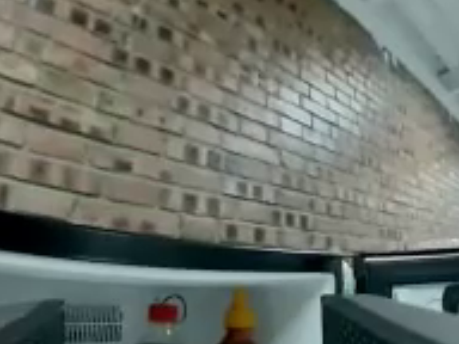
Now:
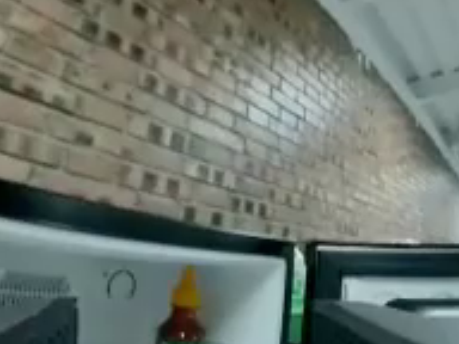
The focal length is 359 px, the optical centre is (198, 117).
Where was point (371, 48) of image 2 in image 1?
[397, 45]
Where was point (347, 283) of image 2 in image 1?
[396, 292]
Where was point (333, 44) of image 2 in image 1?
[358, 45]
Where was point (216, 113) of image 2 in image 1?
[249, 128]
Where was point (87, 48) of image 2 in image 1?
[118, 77]
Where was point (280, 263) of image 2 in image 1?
[329, 278]
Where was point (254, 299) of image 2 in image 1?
[306, 316]
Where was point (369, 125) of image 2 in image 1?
[403, 124]
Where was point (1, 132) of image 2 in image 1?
[42, 166]
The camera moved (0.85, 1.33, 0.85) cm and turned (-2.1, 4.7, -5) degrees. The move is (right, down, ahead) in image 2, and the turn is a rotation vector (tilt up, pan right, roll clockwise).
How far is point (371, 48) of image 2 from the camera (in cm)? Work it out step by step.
In image 1: (397, 45)
Lens distortion: too large to triangulate
Estimated depth: about 234.2 cm
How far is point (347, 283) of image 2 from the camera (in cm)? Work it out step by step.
In image 1: (396, 292)
Lens distortion: too large to triangulate
Estimated depth: about 34.4 cm
